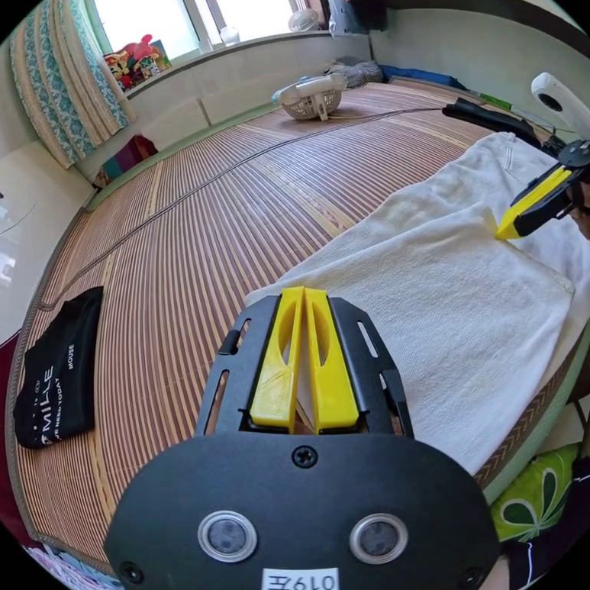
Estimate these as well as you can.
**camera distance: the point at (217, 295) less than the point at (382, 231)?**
No.

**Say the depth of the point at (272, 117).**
Around 114.4 cm.

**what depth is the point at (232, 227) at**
Close to 45.5 cm.

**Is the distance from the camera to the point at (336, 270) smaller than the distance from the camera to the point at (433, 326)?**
No.

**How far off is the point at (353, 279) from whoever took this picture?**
It's about 25.6 cm away.

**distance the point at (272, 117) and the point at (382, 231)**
141.8 cm

